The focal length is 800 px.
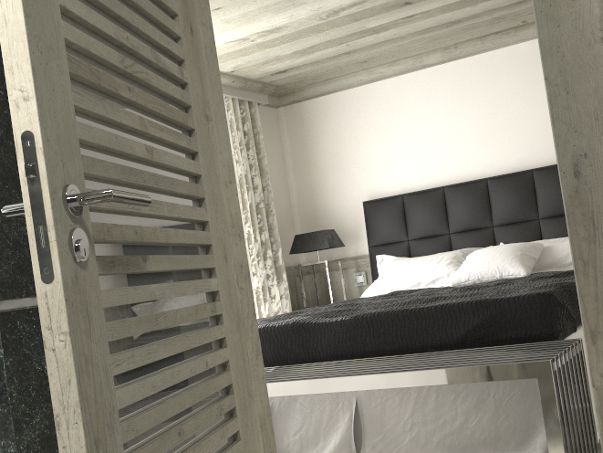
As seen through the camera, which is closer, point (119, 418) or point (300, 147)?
point (119, 418)

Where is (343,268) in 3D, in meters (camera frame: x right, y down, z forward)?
(0.40, 0.39, 7.54)

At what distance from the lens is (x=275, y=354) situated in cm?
445

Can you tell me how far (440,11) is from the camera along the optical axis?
5.81 metres

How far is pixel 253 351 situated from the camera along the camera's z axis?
2504 mm

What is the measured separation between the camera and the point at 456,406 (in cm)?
387

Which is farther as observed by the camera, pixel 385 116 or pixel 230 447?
pixel 385 116

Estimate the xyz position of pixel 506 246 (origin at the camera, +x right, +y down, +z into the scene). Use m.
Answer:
(1.54, 0.15, 5.86)

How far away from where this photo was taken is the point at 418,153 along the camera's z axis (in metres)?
7.12

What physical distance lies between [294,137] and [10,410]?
19.6 ft

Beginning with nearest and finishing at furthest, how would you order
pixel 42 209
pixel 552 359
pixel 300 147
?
pixel 42 209 → pixel 552 359 → pixel 300 147

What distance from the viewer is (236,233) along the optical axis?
2.53 metres

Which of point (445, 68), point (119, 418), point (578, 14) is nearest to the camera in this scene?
point (119, 418)

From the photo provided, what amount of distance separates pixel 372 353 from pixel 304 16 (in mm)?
2548

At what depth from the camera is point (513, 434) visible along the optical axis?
372 cm

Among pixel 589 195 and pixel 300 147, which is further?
pixel 300 147

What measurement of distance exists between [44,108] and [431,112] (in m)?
5.86

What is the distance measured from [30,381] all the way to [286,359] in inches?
96.6

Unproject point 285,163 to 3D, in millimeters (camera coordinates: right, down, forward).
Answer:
(-142, -608, 7850)

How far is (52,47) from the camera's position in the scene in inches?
60.5

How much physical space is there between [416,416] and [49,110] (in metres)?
2.94

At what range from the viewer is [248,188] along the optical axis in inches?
278

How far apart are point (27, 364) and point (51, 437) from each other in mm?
198
